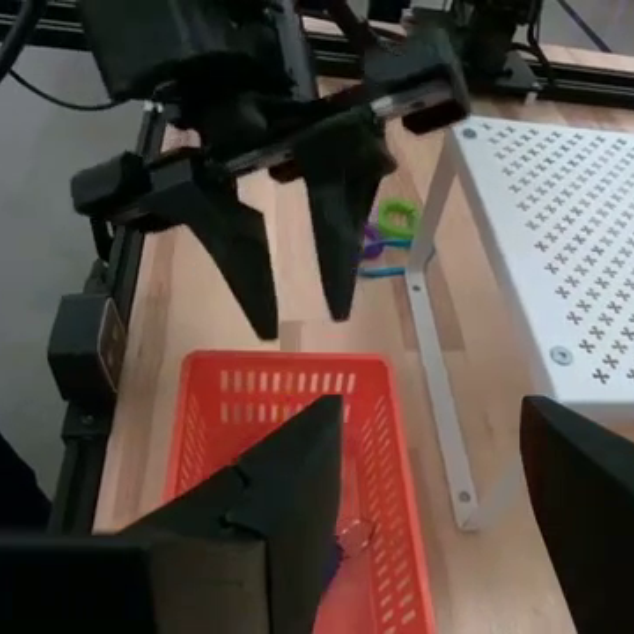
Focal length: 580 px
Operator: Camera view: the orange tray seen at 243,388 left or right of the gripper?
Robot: left
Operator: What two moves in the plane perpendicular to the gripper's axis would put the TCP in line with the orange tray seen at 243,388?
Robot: left by 86 mm, then down by 93 mm
